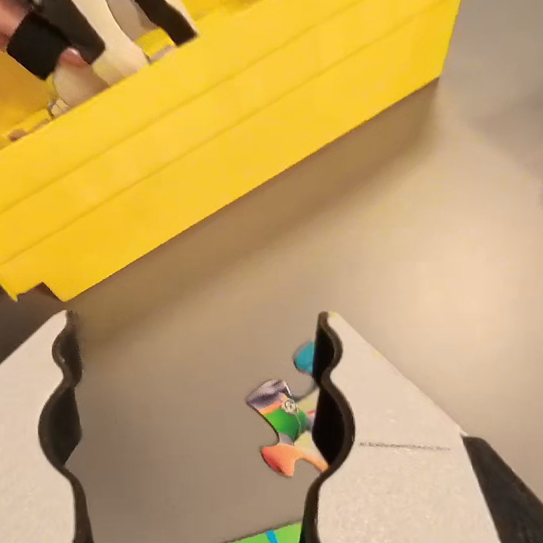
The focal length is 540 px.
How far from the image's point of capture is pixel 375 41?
0.309 meters

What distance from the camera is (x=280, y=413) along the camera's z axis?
0.238 m

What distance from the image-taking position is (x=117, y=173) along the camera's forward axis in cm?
25.7

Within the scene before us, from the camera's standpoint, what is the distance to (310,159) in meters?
0.340

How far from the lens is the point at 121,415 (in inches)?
9.66

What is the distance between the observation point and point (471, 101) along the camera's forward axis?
1.155 feet
